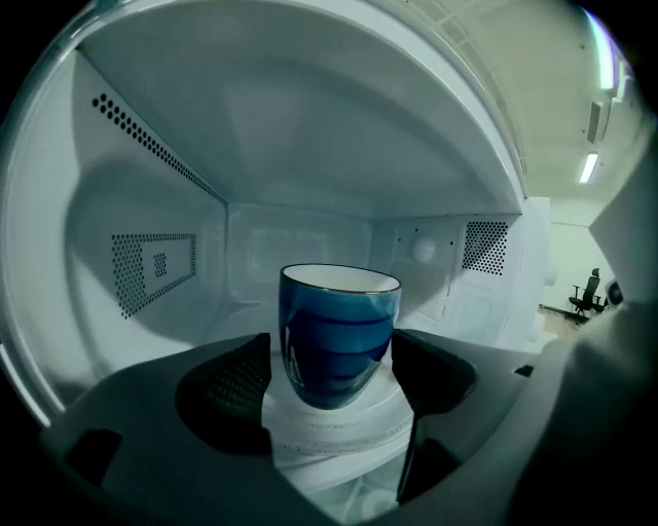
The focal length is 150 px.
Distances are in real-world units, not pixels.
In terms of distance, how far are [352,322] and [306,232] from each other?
0.227 m

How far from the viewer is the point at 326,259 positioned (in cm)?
29.9

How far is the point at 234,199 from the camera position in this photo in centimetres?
20.3

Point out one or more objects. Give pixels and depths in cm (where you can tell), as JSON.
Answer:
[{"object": "blue cup", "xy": [339, 329], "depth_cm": 6.5}, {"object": "glass turntable", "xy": [339, 442]}]

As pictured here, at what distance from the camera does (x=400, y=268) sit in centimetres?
24.7

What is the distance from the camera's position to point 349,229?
0.302m

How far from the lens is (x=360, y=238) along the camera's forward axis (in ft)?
1.033

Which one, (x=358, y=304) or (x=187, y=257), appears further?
(x=187, y=257)

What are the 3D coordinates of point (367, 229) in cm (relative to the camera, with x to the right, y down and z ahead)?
(7.8, -5.9, 31.7)

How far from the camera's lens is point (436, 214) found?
18.0 cm

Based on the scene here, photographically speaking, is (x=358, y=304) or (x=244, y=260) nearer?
(x=358, y=304)

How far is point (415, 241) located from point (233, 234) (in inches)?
11.35

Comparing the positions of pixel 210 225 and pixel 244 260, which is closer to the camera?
pixel 210 225

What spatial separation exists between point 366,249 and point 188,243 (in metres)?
0.305

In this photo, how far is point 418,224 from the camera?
0.214 m

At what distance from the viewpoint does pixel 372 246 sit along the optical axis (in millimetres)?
319

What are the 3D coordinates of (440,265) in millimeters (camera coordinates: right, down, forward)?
(145, 11, 180)

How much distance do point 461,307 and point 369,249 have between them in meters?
0.208
